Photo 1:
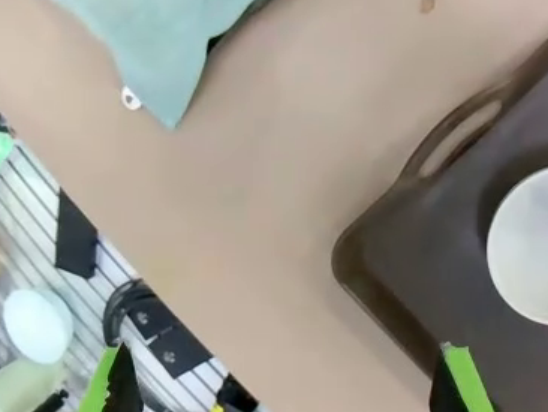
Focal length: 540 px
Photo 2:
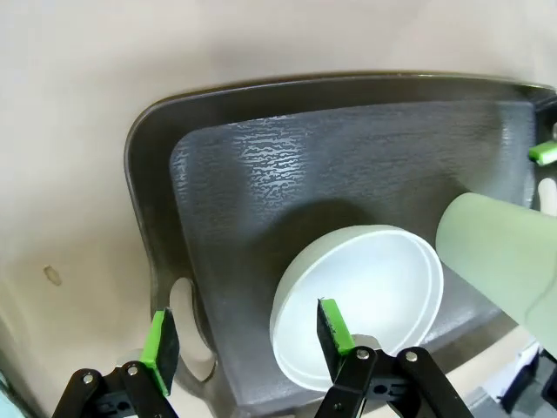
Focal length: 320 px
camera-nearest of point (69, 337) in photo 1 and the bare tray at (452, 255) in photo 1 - the bare tray at (452, 255) in photo 1
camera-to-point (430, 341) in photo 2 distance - 0.280 m
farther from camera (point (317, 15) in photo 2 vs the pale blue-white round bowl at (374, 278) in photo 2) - the pale blue-white round bowl at (374, 278) in photo 2
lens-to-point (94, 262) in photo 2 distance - 0.182 m
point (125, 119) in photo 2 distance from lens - 0.163 m
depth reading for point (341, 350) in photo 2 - 0.105 m
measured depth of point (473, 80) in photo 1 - 0.385 m
